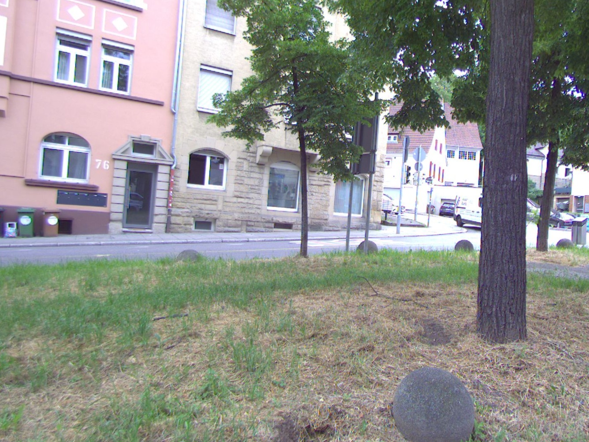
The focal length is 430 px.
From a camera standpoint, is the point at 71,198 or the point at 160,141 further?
the point at 160,141

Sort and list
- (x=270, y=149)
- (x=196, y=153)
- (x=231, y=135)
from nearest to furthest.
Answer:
(x=231, y=135) < (x=270, y=149) < (x=196, y=153)

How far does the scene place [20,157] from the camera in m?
15.3

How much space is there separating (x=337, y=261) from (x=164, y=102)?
12.0 metres

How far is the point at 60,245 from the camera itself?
513 inches

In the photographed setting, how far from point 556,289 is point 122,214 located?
15.1m

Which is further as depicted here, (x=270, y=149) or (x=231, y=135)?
(x=270, y=149)

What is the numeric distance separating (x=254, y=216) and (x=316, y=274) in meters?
12.1

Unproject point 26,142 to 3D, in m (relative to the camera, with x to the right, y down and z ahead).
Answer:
(-8.91, -2.54, 15.37)

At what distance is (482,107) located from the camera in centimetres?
397

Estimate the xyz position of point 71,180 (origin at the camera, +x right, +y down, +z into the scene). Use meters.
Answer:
(-7.76, -1.37, 15.95)

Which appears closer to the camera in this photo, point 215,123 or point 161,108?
point 215,123

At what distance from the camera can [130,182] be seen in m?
17.0

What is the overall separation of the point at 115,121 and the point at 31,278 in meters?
11.5

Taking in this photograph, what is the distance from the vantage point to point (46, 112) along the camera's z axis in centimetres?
1554

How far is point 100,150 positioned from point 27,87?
112 inches

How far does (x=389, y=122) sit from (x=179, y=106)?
1305 centimetres

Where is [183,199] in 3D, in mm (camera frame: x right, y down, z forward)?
(-4341, -818, 17554)

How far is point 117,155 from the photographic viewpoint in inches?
646

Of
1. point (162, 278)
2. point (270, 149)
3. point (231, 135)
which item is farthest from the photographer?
point (270, 149)

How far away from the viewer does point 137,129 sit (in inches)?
659

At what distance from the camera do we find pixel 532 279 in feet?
20.7

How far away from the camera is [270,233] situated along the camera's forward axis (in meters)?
17.3
